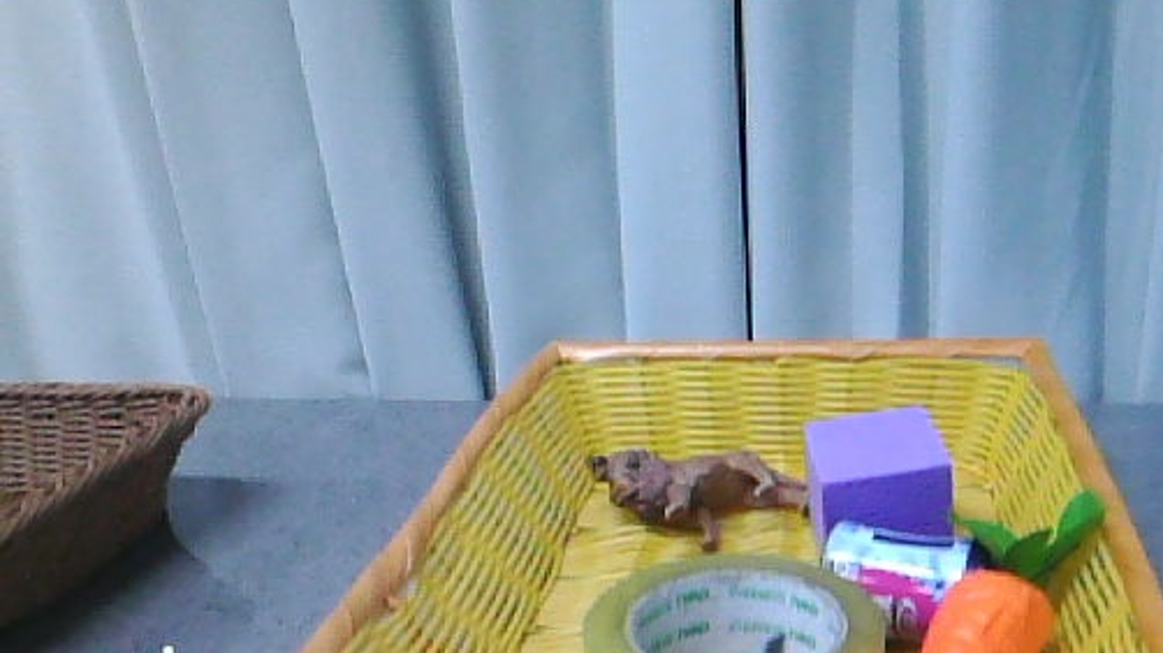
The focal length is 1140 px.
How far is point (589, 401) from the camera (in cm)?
64.1
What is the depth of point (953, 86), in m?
0.69
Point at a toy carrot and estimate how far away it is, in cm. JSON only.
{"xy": [990, 626], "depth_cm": 40.1}
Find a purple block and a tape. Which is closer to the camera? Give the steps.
Purple block: at (876, 464), depth ≈ 51.0 cm
Tape: at (682, 626), depth ≈ 45.1 cm
Comparison: 45.1 < 51.0
Closer to the camera: tape
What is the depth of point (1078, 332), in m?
0.76
